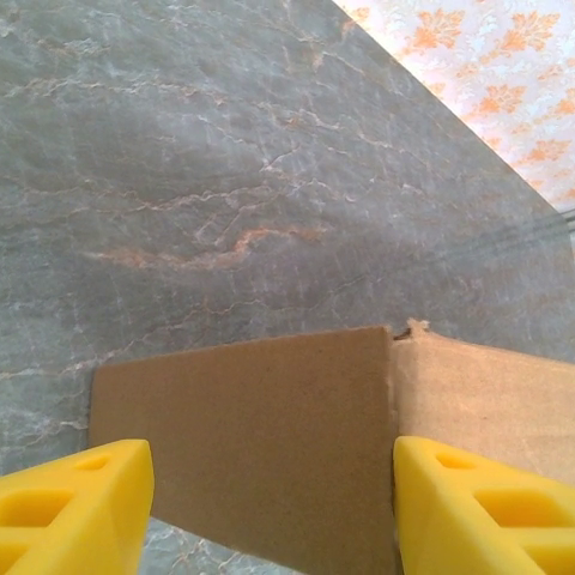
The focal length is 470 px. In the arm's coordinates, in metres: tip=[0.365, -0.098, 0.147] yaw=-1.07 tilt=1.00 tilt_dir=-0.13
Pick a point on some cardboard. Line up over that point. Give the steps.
Cardboard: pixel (272, 434)
Going straight down, the gripper lands at: (44, 448)
Offset right in the image ~ 0.015 m
Offset up in the image ~ 0.005 m
Image right, in the arm's axes = (cos(yaw), sin(yaw)) = (cos(-1.07), sin(-1.07)) = (0.480, -0.877)
Image up, in the arm's axes = (-sin(yaw), cos(yaw)) = (0.877, 0.480)
Move = offset right * image right + offset up * image up = 0.015 * (0.480, -0.877) + 0.005 * (0.877, 0.480) = (0.012, -0.011) m
New position = tip + move = (0.365, -0.098) + (0.012, -0.011) = (0.377, -0.109) m
Length of the move = sqrt(0.012**2 + (-0.011)**2) = 0.016 m
Lined up already (within 0.02 m)? 0.016 < 0.02, so yes
